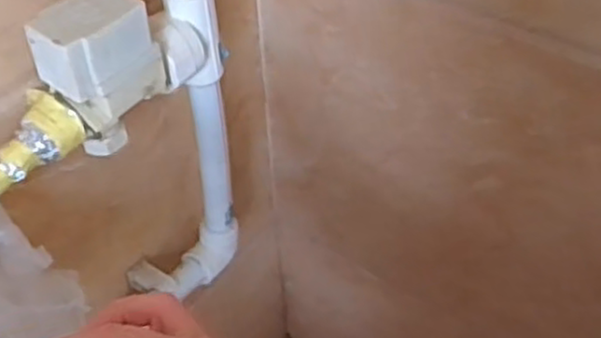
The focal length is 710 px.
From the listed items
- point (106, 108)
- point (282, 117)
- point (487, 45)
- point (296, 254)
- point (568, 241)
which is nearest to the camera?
point (106, 108)

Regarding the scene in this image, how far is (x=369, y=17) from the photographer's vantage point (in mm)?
453

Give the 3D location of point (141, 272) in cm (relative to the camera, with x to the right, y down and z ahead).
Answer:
(-11.5, 7.4, 51.7)

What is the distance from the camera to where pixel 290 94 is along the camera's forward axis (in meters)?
0.55

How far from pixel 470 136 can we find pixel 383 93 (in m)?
0.07

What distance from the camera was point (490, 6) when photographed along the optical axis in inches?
15.46

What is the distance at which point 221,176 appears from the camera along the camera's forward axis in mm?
485

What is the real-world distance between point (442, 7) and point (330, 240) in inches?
11.61

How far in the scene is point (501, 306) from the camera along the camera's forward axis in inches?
22.19

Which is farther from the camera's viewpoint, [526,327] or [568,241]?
[526,327]

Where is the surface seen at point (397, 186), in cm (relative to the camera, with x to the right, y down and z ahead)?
(7.5, 1.3, 54.8)

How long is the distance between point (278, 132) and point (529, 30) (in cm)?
26.0

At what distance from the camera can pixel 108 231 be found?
482mm

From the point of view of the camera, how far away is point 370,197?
1.893 feet

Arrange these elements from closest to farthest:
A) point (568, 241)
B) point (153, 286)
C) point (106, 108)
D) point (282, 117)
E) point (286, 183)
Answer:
point (106, 108), point (568, 241), point (153, 286), point (282, 117), point (286, 183)

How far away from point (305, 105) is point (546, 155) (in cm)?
19.1

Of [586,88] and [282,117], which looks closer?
[586,88]

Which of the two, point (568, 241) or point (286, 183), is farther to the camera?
point (286, 183)

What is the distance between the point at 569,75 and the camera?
0.39 metres

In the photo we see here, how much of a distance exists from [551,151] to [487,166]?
5.2cm

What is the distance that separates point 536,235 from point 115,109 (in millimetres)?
295

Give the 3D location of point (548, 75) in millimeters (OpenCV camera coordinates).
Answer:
(140, -53, 396)

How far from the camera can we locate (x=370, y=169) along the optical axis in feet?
1.82
